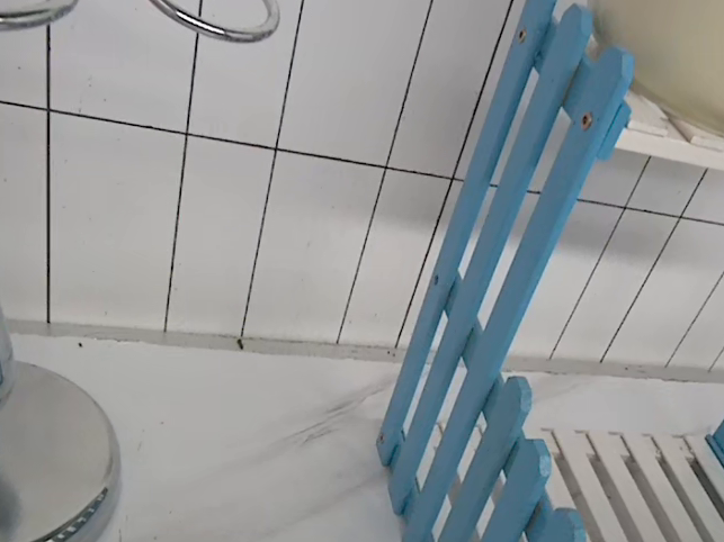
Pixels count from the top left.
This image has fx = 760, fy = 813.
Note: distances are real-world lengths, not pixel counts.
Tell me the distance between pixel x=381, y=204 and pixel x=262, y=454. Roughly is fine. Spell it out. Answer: seven inches
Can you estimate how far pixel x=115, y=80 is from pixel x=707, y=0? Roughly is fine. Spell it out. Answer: thirteen inches
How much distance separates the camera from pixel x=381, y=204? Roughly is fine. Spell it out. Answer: twenty-two inches
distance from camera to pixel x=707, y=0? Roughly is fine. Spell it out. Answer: eleven inches
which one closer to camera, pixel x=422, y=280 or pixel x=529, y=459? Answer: pixel x=529, y=459
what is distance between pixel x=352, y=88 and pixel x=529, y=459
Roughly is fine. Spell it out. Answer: eleven inches
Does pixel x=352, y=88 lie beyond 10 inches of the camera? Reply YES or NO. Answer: YES
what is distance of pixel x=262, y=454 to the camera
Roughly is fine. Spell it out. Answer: nineteen inches
